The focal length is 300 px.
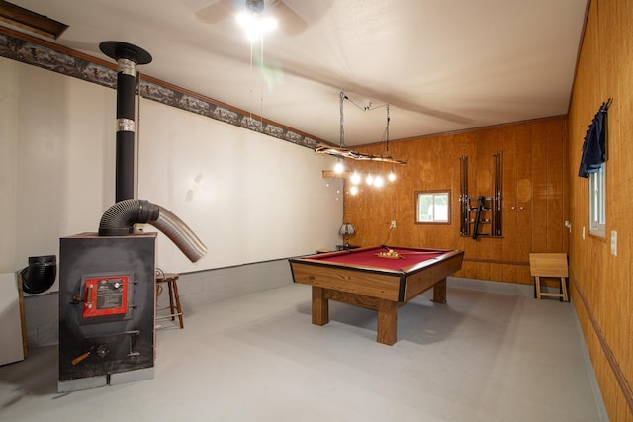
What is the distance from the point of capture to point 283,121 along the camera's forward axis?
18.9 ft

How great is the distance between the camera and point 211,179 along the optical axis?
4.66m

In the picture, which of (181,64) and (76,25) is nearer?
(76,25)

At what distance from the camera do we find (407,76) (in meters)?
3.79

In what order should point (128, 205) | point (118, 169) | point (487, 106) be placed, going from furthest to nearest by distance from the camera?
point (487, 106) > point (118, 169) > point (128, 205)

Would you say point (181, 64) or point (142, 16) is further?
point (181, 64)

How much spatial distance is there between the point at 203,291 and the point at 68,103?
2883 mm

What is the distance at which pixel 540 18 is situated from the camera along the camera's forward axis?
2639mm

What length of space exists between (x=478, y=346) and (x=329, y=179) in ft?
16.0

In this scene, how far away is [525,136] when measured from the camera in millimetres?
5438

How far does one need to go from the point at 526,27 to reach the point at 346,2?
173 centimetres

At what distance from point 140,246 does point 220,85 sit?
2.66 m

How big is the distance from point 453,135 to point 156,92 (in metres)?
5.41

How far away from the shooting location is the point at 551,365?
274 centimetres

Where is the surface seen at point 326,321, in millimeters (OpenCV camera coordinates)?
(132, 1406, 3779)

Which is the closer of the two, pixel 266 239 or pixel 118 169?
pixel 118 169

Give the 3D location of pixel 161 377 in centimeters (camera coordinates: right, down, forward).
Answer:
(-131, 141, 252)

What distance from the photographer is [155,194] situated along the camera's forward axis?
4016 millimetres

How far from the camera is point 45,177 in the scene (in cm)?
317

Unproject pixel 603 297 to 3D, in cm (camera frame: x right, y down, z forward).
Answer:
(199, 60, 206)

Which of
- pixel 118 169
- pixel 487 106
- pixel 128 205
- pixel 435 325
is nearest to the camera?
pixel 128 205

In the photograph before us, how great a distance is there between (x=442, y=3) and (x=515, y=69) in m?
1.75

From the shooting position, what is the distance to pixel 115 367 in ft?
7.96
